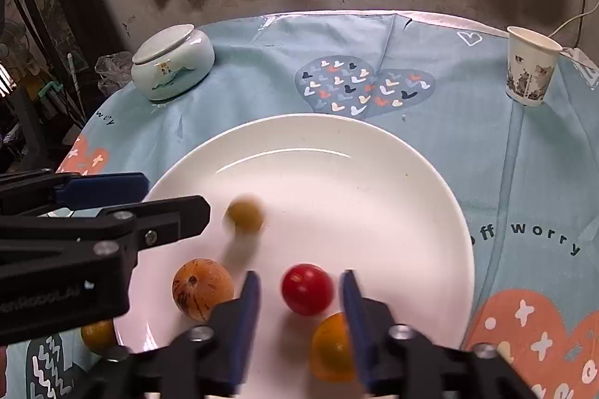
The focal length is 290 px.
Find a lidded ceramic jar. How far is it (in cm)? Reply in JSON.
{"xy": [173, 61], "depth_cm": 33.3}
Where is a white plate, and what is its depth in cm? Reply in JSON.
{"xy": [399, 182], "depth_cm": 20.5}
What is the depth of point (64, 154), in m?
1.594
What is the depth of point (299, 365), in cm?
15.9
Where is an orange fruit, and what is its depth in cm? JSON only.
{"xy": [331, 350], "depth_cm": 13.3}
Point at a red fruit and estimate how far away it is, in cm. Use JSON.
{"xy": [308, 289], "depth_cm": 15.7}
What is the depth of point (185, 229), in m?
0.118
